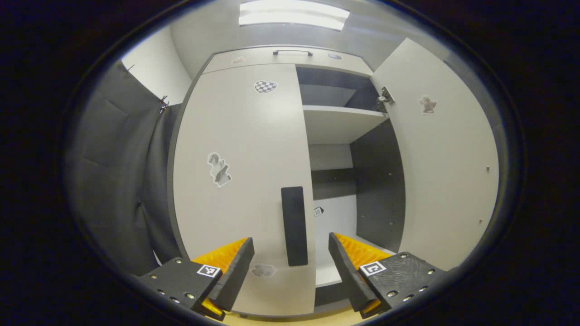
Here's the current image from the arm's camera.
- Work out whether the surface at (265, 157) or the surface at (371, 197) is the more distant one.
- the surface at (371, 197)
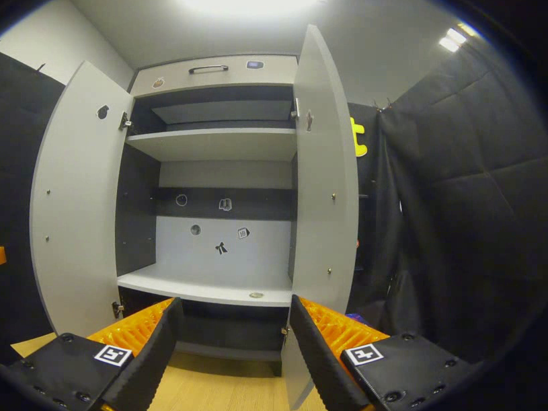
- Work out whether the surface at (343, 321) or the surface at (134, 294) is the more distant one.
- the surface at (134, 294)
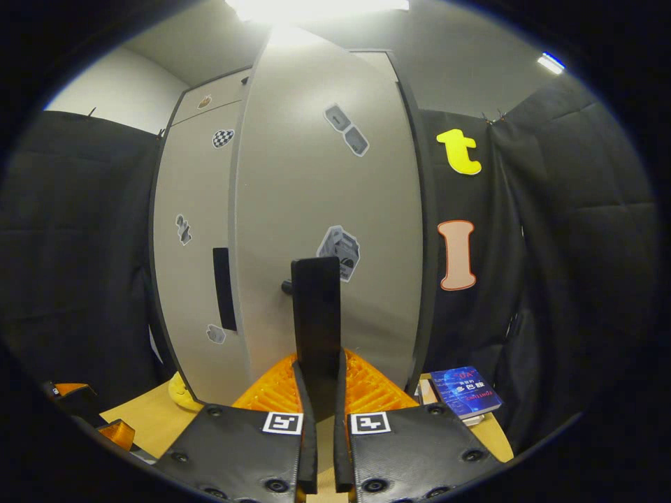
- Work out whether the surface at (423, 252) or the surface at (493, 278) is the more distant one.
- the surface at (493, 278)
